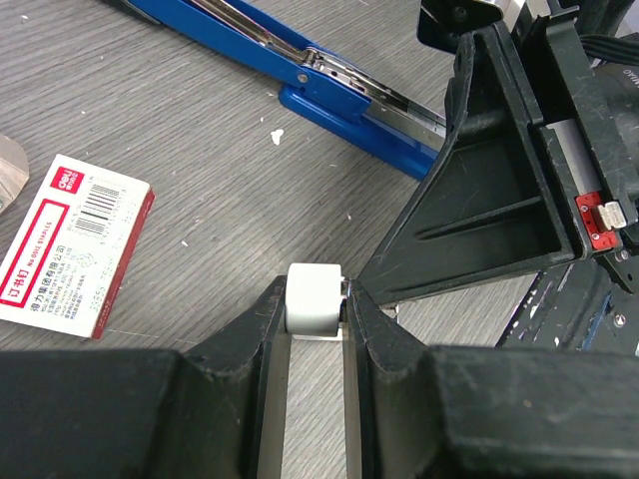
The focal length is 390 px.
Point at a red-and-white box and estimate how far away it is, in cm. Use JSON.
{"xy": [65, 263], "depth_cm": 15.1}
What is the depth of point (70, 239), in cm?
15.3
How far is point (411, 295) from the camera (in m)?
0.154
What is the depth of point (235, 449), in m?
0.068
